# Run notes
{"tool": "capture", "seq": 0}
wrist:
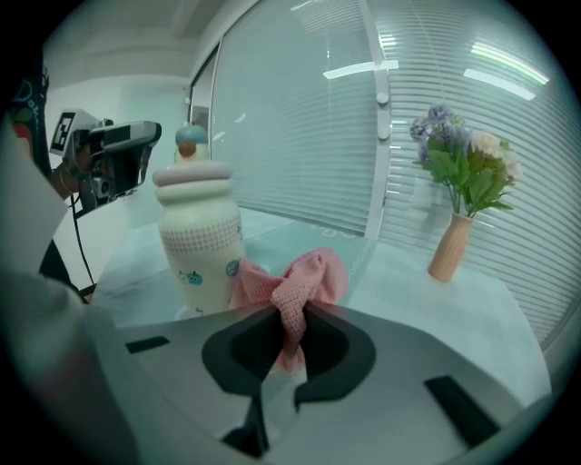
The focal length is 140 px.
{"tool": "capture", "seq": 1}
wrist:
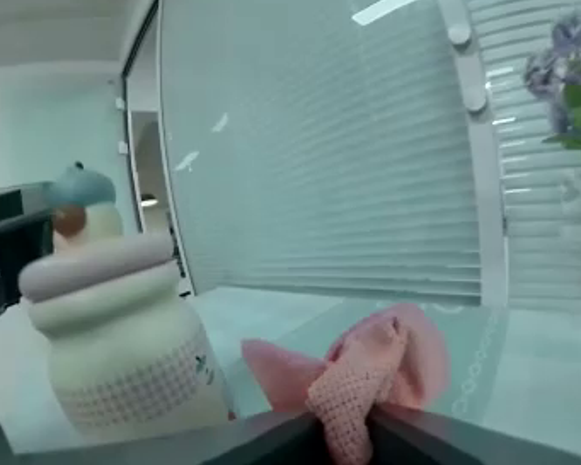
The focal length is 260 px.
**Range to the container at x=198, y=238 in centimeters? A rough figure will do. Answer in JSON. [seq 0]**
{"estimate_cm": 8}

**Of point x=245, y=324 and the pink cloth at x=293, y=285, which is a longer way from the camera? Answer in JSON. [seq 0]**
{"estimate": "pink cloth at x=293, y=285"}

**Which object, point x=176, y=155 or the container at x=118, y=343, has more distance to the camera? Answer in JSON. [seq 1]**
{"estimate": "point x=176, y=155"}

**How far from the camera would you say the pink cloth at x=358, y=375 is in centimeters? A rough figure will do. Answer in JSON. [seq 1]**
{"estimate_cm": 8}

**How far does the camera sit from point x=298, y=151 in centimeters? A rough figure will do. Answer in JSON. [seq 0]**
{"estimate_cm": 46}

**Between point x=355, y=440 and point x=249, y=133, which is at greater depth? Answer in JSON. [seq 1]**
{"estimate": "point x=249, y=133"}

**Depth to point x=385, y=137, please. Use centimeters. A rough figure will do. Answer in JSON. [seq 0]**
{"estimate_cm": 26}

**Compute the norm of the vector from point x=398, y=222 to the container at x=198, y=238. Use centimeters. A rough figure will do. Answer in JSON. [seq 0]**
{"estimate_cm": 43}

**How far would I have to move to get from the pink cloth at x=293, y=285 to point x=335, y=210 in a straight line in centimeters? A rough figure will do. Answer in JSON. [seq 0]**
{"estimate_cm": 39}

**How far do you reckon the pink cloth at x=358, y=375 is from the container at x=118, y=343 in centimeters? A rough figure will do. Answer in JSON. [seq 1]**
{"estimate_cm": 9}

